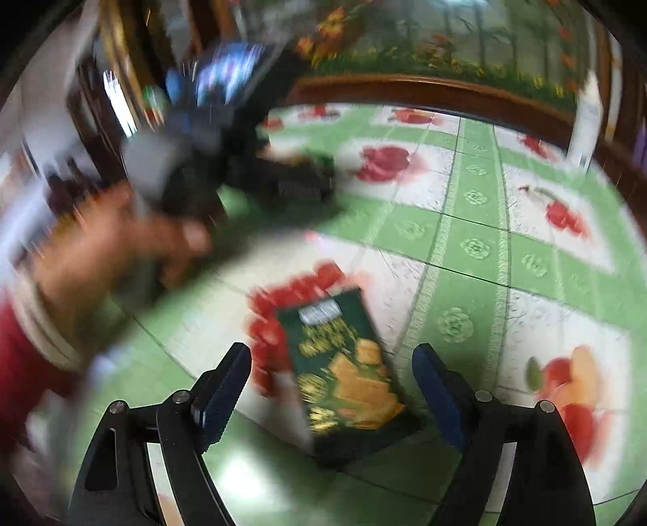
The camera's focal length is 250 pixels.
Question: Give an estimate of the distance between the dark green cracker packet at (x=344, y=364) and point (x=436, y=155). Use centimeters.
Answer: Approximately 24.8 centimeters.

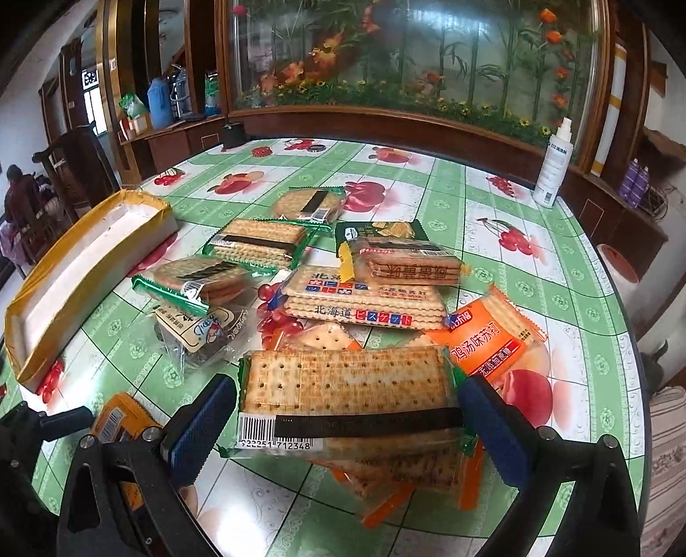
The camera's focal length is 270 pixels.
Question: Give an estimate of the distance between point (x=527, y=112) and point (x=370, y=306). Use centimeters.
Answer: Approximately 125.0 centimeters.

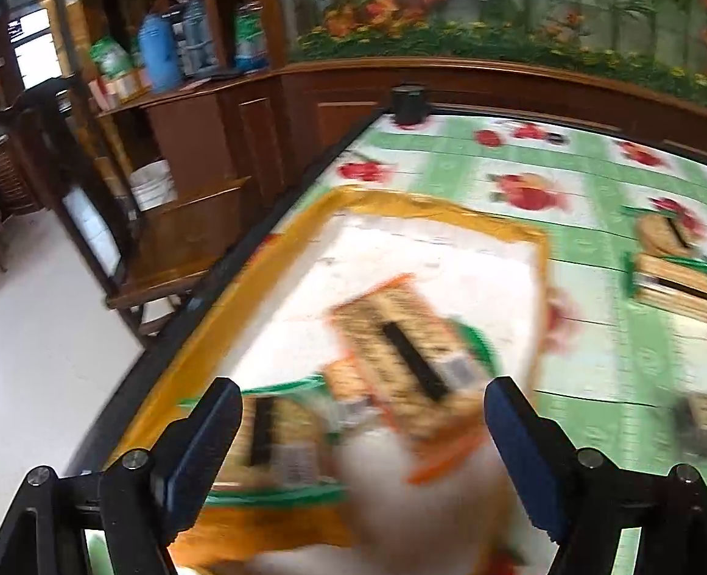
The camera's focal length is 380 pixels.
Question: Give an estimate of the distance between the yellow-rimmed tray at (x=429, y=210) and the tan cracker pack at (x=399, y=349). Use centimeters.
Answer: Approximately 14.4 centimeters.

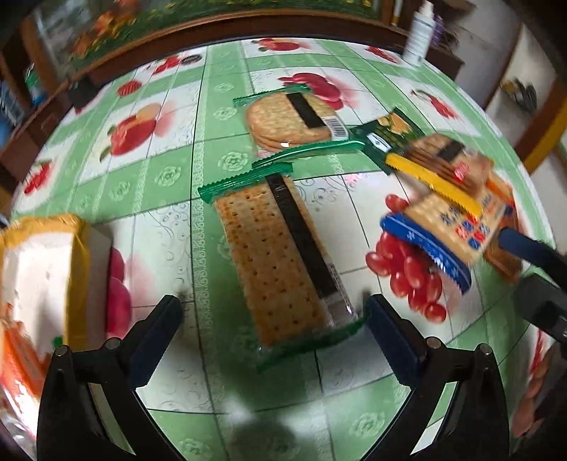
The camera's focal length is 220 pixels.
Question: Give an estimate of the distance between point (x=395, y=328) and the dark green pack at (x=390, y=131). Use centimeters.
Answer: Approximately 16.2 centimeters.

